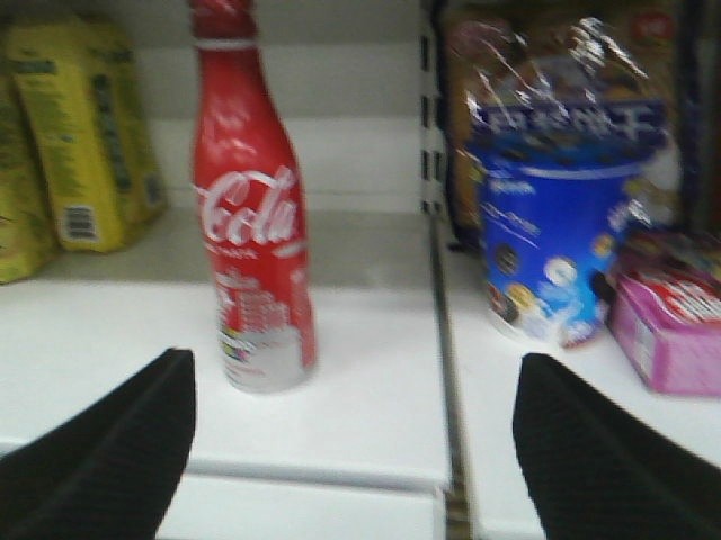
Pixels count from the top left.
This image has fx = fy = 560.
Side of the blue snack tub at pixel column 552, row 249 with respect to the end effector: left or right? Compared with the jaws, the blue snack tub at pixel column 552, row 249 is off to the right.
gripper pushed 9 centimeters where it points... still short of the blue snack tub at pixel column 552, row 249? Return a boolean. true
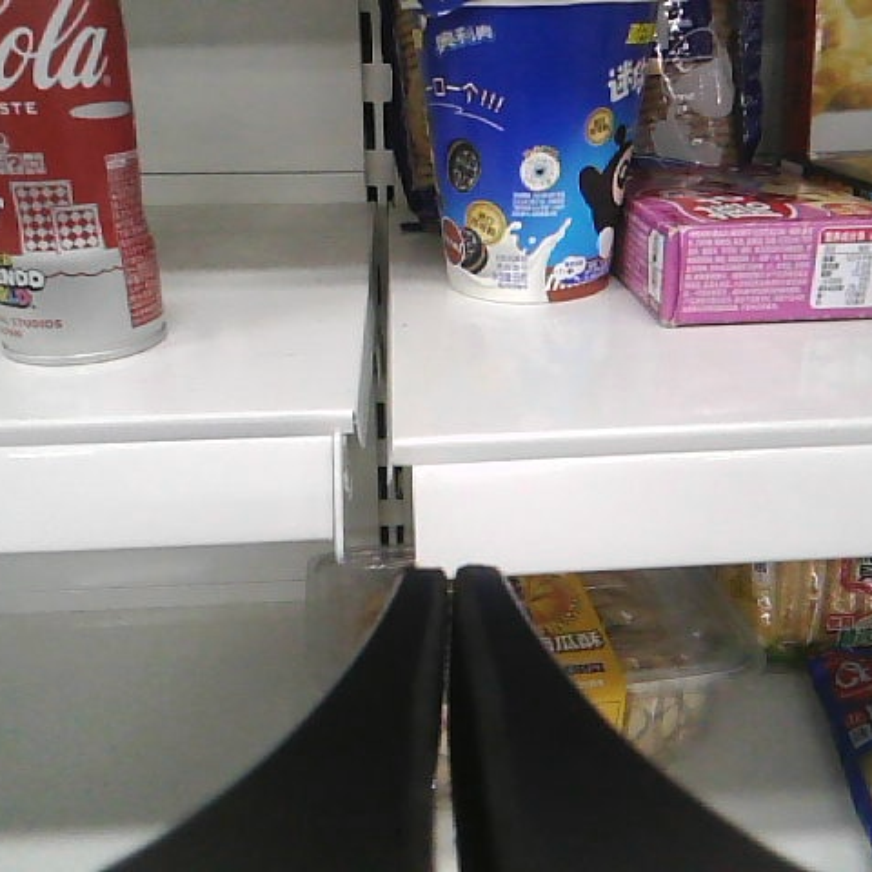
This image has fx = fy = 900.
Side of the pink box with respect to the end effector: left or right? Compared with the jaws, the pink box is off to the right.
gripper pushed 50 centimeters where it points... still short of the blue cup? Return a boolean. false
